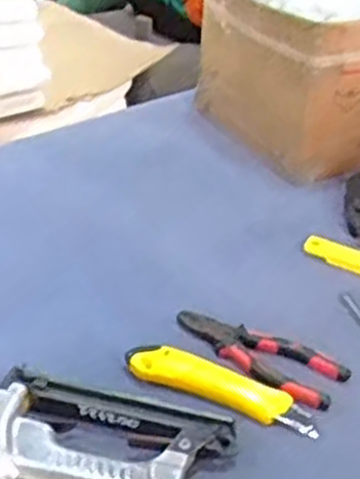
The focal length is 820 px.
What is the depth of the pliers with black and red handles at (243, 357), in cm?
70.4
